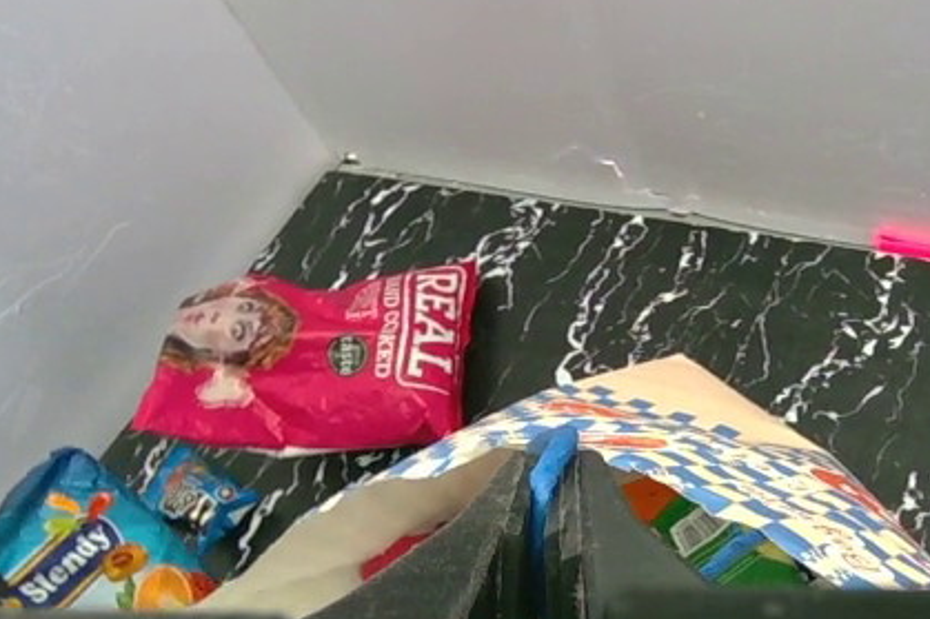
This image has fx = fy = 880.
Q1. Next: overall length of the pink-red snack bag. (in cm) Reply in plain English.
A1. The object referred to as the pink-red snack bag is roughly 22.0 centimeters long.

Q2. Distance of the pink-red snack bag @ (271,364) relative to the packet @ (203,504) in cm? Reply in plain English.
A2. The direct distance between the packet @ (203,504) and the pink-red snack bag @ (271,364) works out to 11.6 centimeters.

